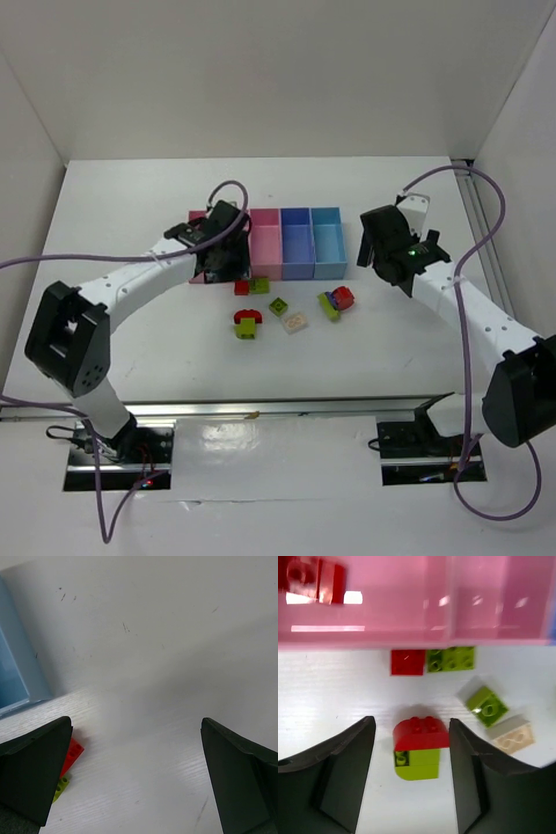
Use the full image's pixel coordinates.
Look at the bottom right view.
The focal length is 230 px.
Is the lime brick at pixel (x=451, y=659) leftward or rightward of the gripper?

right

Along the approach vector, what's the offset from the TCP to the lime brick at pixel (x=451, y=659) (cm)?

8.1 centimeters

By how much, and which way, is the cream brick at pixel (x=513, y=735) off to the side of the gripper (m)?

right 0.113 meters

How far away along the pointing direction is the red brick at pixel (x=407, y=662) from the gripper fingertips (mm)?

74 millimeters

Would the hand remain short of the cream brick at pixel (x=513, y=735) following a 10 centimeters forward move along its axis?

no

